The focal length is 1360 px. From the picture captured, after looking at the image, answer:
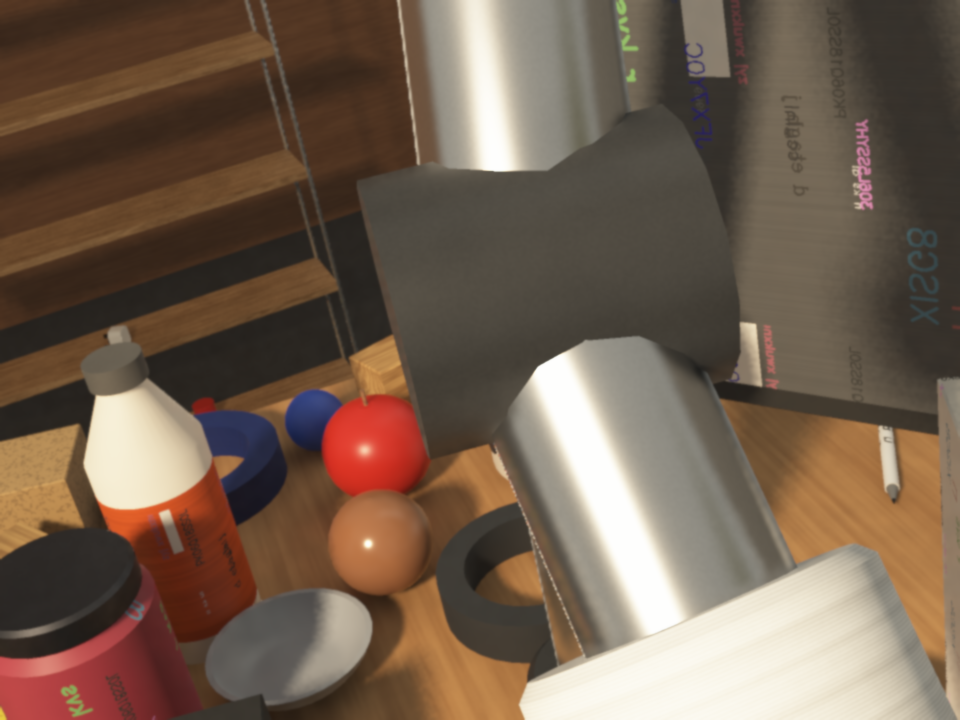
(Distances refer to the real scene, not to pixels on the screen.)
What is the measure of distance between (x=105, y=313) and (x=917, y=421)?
307.2 cm

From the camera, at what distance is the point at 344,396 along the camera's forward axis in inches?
36.97

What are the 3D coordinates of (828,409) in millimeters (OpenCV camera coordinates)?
(159, 23, 618)

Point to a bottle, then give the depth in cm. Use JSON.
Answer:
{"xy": [165, 498], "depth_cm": 67.0}

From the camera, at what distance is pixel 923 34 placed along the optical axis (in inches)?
19.92

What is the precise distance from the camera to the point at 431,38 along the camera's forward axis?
0.846 feet

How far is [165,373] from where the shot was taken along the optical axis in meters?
3.086

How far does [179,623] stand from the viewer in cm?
70.5

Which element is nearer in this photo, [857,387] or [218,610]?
[857,387]

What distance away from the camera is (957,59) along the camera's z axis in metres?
0.504

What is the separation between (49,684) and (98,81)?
2116 millimetres

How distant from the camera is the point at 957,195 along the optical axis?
531 millimetres

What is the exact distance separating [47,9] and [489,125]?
3239 millimetres

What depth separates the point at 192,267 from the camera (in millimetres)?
3597

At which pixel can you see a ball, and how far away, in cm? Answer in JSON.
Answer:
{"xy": [310, 417], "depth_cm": 85.8}

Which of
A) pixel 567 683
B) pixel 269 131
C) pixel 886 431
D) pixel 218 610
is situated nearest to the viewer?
pixel 567 683

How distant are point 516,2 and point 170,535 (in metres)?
0.482

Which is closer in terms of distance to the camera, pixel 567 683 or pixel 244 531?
pixel 567 683

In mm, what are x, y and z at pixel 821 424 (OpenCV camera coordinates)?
(201, 38, 801)
